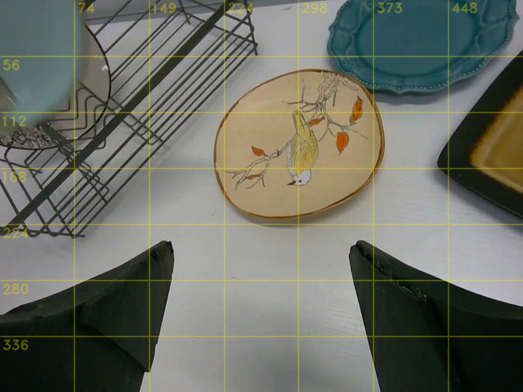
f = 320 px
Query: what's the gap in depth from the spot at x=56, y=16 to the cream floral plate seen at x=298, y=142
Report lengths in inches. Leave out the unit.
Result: 5.9
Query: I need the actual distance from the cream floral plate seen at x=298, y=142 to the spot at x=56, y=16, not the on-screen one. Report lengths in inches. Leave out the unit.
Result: 9.8
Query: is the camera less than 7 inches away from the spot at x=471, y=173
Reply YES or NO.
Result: NO
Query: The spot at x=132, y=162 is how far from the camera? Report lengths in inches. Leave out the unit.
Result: 18.1
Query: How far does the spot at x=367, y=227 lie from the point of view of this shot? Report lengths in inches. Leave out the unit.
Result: 12.6
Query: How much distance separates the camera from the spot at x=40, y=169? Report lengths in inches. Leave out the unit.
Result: 20.1
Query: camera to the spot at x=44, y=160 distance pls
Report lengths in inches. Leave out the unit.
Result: 20.4
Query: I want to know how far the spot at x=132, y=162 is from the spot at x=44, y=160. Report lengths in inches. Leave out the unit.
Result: 7.1
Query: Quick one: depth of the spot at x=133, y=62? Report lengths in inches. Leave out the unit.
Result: 21.9
